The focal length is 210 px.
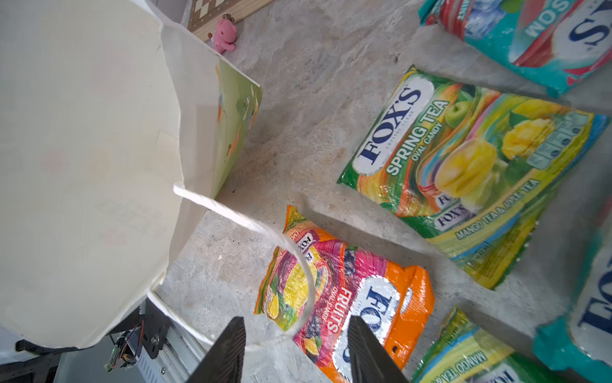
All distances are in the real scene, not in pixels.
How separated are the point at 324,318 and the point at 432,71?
26.4 centimetres

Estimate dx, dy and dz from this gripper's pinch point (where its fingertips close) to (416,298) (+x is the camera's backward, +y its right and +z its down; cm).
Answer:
(-9.0, 10.6, 2.3)

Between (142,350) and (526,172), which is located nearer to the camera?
(526,172)

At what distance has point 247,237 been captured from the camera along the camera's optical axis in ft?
1.069

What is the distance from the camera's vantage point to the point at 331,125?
0.277m

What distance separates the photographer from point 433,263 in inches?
7.85

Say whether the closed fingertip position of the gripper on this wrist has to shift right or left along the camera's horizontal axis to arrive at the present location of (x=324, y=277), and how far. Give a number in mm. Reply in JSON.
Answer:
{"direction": "right", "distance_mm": 31}

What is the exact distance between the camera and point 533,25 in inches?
6.54

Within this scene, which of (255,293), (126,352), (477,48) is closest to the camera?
(477,48)

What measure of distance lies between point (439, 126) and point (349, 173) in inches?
3.33

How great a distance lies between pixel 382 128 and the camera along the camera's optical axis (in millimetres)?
209

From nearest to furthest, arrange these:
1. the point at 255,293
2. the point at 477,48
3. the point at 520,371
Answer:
the point at 520,371 < the point at 477,48 < the point at 255,293

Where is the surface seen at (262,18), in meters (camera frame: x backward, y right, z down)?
(-0.387, -0.058, -0.316)

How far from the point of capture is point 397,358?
192 mm

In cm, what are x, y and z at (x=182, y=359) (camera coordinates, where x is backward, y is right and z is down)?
(-35.8, -18.7, 23.7)

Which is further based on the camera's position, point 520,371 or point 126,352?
point 126,352

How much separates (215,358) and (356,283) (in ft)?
0.529

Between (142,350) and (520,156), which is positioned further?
(142,350)

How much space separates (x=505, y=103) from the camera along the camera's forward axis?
6.66 inches

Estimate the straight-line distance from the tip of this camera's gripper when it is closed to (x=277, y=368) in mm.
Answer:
220

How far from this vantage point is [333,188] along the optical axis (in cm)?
26.3

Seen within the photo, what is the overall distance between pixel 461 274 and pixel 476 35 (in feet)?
0.646

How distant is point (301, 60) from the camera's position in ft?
1.056

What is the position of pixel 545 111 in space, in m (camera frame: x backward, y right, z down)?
(-0.160, 0.186, -0.066)

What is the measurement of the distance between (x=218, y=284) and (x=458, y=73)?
0.392 metres

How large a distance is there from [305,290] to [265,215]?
4.85 inches

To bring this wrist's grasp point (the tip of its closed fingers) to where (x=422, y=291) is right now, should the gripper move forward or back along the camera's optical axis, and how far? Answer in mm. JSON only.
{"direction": "forward", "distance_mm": 88}
